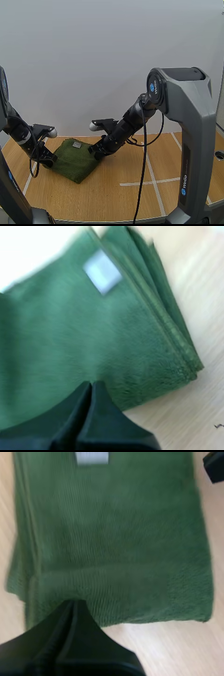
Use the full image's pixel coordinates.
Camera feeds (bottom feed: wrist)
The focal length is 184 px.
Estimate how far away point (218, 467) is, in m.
0.153
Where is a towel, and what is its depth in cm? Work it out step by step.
Pixel: (114, 543)
Endpoints: (16, 539), (207, 539)
Size in pixels = 207 - 16 = 191 px
True size: about 20.5 cm
Depth = focal length * true size / size in pixels = 184 * 20.5 / 191 = 19.7 cm
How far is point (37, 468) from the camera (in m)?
0.184
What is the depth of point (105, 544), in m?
0.185
